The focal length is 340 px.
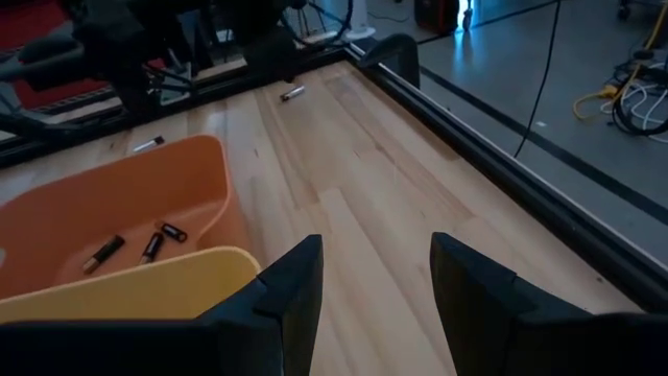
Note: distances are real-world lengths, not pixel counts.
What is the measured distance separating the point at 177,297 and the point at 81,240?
0.640 ft

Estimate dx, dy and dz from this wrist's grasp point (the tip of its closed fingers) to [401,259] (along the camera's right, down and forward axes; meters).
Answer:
(0.041, 0.038, 0.166)

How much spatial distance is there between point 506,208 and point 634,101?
1893mm

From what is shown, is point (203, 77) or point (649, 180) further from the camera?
point (649, 180)

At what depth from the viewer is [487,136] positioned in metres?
1.729

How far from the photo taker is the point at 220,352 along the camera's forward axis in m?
0.039

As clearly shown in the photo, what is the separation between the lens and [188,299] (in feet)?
0.728

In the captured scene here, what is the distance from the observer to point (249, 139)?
1.524 feet

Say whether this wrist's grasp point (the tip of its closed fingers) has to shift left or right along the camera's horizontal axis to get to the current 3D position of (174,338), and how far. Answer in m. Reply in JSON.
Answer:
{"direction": "left", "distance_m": 0.028}

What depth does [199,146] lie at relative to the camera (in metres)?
0.329

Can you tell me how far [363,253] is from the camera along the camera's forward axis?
0.939ft

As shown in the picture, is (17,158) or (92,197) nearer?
(92,197)

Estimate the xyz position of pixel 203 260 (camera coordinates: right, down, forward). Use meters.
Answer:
(-0.082, 0.043, 0.208)

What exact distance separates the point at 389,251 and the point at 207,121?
1.257 feet

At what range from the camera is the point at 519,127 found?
1.745m

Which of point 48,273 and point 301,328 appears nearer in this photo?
point 301,328

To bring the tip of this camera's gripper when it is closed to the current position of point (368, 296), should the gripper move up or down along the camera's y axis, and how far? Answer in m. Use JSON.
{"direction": "down", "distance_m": 0.062}

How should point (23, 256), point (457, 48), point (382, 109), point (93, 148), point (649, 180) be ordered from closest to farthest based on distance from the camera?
point (23, 256) → point (382, 109) → point (93, 148) → point (649, 180) → point (457, 48)

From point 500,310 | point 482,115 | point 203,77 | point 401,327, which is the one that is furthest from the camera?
point 482,115

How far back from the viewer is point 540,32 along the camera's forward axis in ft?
8.422

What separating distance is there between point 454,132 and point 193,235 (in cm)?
28.9

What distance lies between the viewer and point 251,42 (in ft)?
1.356

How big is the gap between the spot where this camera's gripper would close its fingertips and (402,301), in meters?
0.156

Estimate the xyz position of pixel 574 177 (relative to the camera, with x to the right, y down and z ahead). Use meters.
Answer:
(0.997, -0.052, 1.417)

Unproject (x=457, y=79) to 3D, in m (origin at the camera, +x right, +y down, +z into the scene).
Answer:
(0.798, -0.724, 2.244)

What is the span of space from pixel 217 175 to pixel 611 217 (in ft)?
4.728

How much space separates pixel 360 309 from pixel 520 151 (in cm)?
161.3
